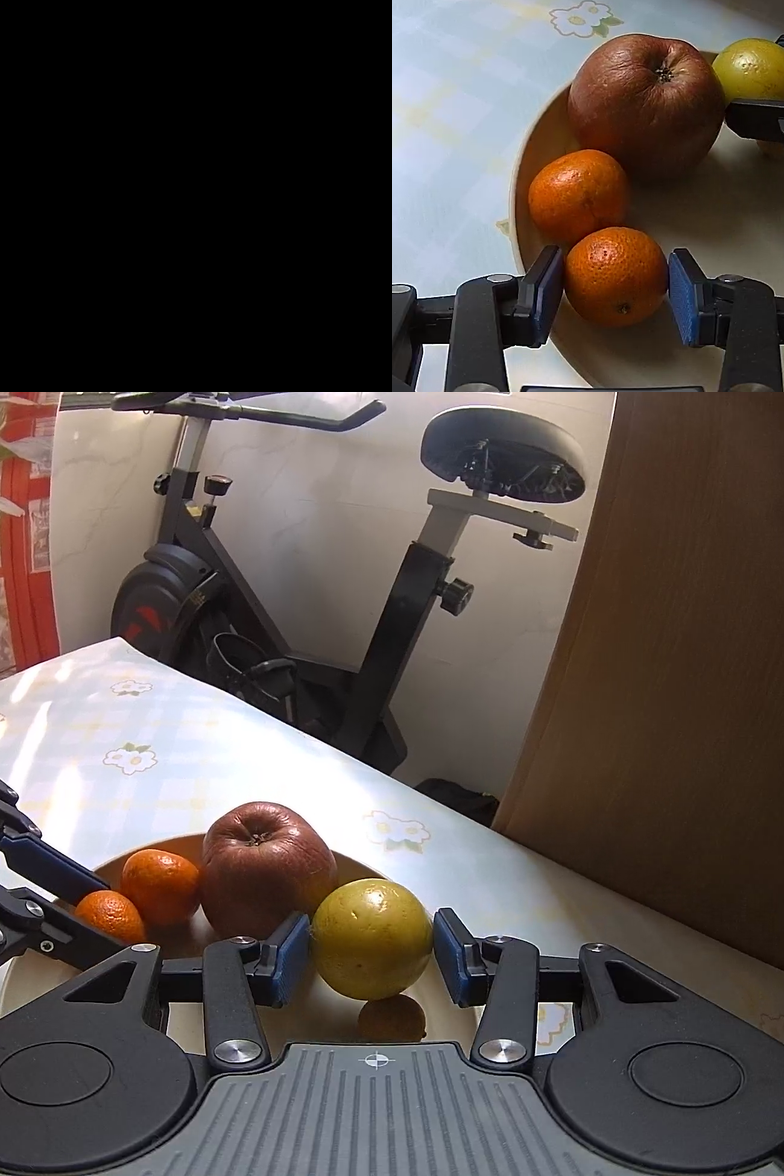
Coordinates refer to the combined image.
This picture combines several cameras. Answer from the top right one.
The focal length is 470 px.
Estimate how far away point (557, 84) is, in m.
0.249
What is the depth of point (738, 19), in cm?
33.2
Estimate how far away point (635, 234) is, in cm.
16.1
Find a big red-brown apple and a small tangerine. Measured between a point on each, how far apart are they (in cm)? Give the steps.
Big red-brown apple: pixel (646, 105), depth ≈ 17.7 cm
Small tangerine: pixel (615, 276), depth ≈ 15.1 cm
Offset across the image ≈ 6.0 cm
Depth offset = 17.7 − 15.1 = 2.6 cm
Distance = √(offset across the image² + depth offset²) = √(6.0² + 2.6²) = 6.5 cm
